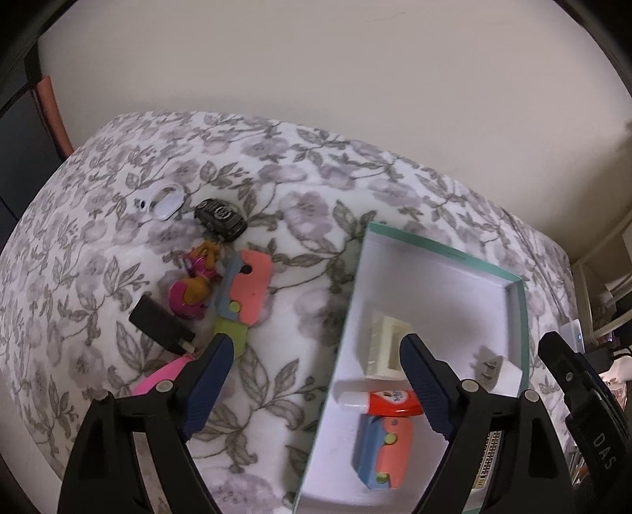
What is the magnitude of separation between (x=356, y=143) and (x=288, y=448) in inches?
16.69

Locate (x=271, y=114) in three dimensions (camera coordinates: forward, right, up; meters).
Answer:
(0.398, -0.086, 0.309)

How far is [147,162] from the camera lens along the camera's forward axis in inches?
12.42

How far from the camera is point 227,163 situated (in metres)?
0.316

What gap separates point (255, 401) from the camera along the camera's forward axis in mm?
183

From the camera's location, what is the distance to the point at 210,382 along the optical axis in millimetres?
81

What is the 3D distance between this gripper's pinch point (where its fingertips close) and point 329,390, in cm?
6.6

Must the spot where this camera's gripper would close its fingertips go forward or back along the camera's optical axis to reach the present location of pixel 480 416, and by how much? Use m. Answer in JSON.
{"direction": "back", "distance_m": 0.079}

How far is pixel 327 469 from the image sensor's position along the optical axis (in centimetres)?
15.6

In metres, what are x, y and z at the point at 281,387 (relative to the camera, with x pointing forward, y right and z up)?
(0.191, -0.029, -0.099)

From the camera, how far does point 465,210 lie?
318 millimetres

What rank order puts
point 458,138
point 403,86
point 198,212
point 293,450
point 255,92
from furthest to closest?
1. point 255,92
2. point 458,138
3. point 403,86
4. point 198,212
5. point 293,450

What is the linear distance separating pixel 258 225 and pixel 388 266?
15.0 cm

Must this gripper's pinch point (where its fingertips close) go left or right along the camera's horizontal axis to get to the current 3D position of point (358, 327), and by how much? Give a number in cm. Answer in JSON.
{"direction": "right", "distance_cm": 4.0}

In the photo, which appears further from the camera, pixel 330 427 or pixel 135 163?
pixel 135 163

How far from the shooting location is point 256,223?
0.876ft

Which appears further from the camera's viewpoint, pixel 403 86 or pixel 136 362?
pixel 403 86

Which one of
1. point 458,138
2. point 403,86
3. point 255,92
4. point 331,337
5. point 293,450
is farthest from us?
point 255,92

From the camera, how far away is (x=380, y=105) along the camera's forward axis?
320 millimetres

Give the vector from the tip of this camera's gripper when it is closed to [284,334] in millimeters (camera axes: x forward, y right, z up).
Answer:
(83, -27, -22)

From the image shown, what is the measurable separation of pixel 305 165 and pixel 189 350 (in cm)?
27.8

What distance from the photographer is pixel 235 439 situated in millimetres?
164

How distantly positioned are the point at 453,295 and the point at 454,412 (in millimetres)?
215

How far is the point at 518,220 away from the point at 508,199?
0.148ft

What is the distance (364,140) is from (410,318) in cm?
32.2

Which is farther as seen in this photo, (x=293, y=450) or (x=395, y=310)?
(x=395, y=310)

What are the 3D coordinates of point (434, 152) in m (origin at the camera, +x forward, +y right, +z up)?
(0.349, 0.208, 0.209)
